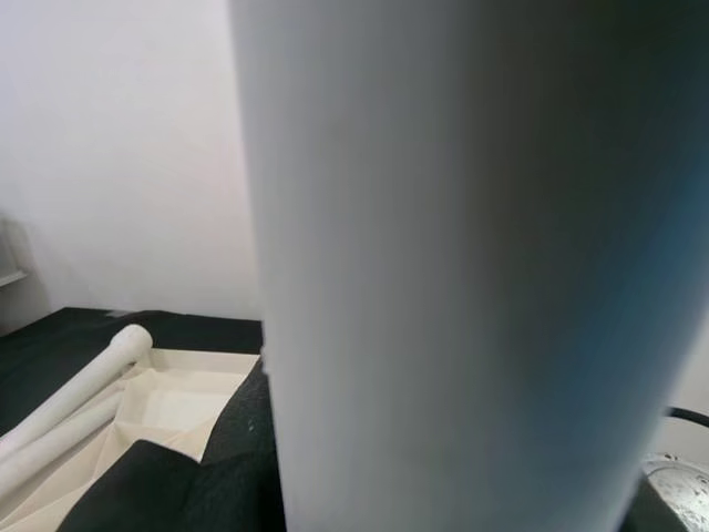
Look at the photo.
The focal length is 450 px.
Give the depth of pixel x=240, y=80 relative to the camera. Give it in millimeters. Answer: Its depth is about 62 millimeters.
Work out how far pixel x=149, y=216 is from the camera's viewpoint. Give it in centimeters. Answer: Somewhere near 77.5 centimeters.
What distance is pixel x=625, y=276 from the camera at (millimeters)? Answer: About 47 millimeters.
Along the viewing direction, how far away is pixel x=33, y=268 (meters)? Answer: Around 0.842 meters.
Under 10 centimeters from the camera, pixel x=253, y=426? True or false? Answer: True.
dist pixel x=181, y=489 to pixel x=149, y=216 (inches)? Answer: 31.4 inches
